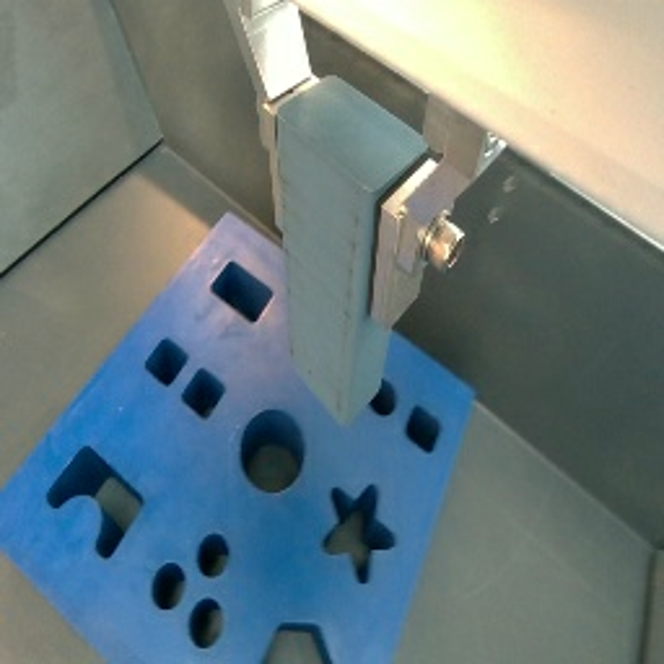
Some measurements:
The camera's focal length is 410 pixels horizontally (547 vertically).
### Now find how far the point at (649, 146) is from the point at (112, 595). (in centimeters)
26.4 cm

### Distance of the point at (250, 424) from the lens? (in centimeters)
27.4 cm

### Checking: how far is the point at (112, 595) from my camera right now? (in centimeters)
22.0 cm

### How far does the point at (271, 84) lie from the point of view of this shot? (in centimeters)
12.4 cm

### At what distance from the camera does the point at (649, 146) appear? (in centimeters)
6.2 cm

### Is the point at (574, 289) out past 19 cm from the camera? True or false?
true

